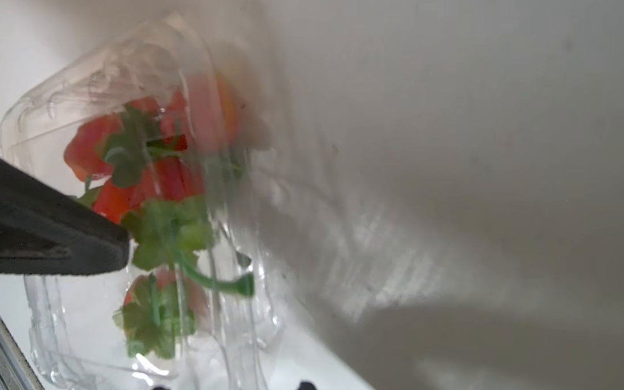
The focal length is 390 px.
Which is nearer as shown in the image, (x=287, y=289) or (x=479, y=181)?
(x=479, y=181)

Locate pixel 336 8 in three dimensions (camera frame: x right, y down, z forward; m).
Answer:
(0.005, -0.040, 0.092)

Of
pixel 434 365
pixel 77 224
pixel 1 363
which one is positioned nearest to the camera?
pixel 77 224

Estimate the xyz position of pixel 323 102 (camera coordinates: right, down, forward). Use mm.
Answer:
(2, -21, 98)

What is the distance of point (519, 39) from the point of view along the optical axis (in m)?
0.081

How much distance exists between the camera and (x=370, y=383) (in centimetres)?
10.8

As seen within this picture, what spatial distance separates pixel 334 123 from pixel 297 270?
40 millimetres

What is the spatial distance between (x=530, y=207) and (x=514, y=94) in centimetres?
2.0

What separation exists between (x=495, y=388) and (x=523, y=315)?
0.057 ft

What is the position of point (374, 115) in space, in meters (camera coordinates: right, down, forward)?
(0.013, -0.017, 0.094)

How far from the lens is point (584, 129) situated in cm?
8.1

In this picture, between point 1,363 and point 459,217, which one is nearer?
point 459,217

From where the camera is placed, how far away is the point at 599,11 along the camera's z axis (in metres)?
0.076

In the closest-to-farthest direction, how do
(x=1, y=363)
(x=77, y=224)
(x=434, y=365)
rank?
1. (x=77, y=224)
2. (x=434, y=365)
3. (x=1, y=363)

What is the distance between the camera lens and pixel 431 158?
91 millimetres

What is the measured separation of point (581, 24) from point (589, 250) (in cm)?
3.7

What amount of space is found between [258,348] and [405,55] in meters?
0.087

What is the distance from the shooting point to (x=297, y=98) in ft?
0.332

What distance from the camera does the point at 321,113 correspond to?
3.91 inches

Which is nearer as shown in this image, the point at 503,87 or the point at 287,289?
the point at 503,87

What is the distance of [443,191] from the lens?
0.302 ft

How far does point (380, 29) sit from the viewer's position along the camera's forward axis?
8.9cm
